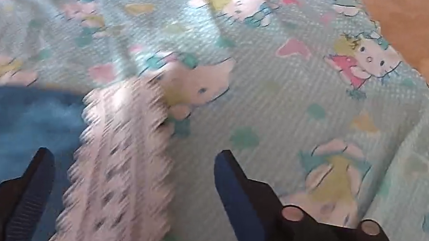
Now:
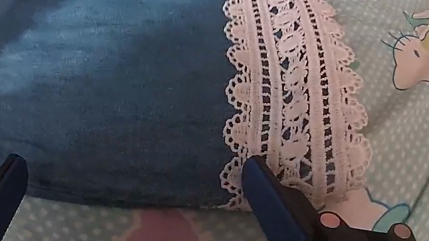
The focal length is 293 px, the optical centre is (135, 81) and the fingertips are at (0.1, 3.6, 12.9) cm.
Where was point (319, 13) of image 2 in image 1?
[147, 206]
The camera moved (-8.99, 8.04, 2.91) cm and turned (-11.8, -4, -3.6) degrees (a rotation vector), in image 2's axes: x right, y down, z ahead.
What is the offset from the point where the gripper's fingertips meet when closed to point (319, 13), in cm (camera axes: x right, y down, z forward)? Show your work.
Same point in image 1: (147, 206)
Lens distortion: too large to triangulate
Depth by eye ≈ 14.0 cm
Right of the camera ≈ 10.6 cm
Down from the camera ≈ -3.9 cm
From the fingertips = (right, down, depth) − fingertips = (10.6, -3.9, 14.0) − (0.1, 3.6, 12.9) = (10.5, -7.5, 1.1) cm
Between the fingers? no
